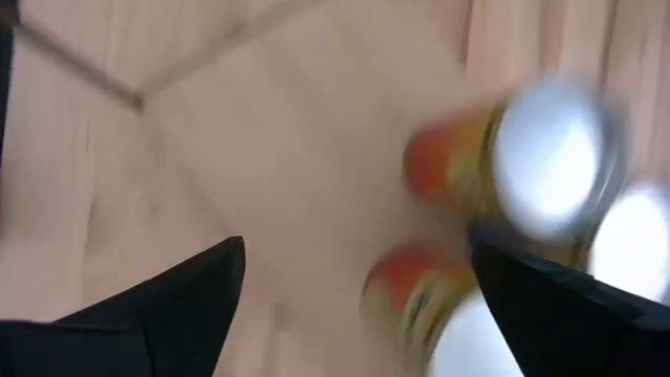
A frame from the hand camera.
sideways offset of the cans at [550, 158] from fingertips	Right by 3.2 inches
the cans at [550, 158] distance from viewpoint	5.6 inches
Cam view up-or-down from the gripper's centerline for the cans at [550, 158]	Up
